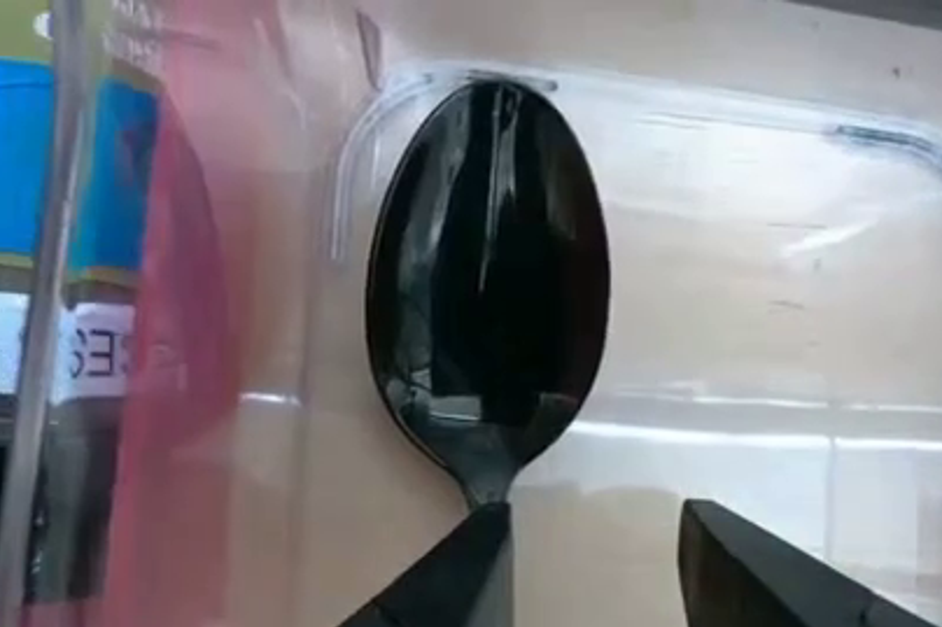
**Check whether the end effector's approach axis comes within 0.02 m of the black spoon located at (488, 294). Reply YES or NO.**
NO

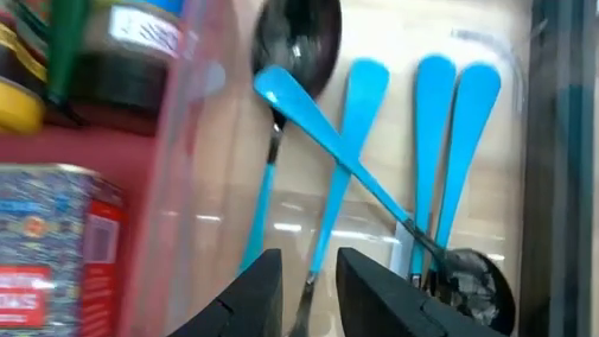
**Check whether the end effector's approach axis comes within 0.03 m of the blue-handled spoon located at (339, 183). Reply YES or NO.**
YES

